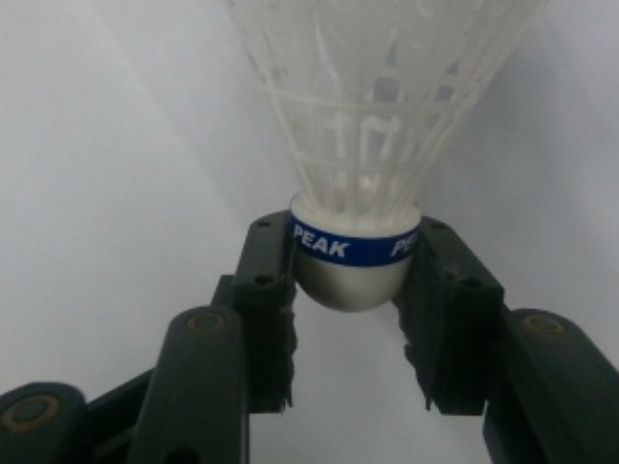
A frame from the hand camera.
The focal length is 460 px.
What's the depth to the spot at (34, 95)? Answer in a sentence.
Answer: It's roughly 14.1 centimetres from the lens.
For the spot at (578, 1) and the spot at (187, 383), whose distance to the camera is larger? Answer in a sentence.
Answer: The spot at (578, 1) is further.
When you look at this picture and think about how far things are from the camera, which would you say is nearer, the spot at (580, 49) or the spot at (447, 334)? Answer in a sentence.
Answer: The spot at (447, 334) is closer.
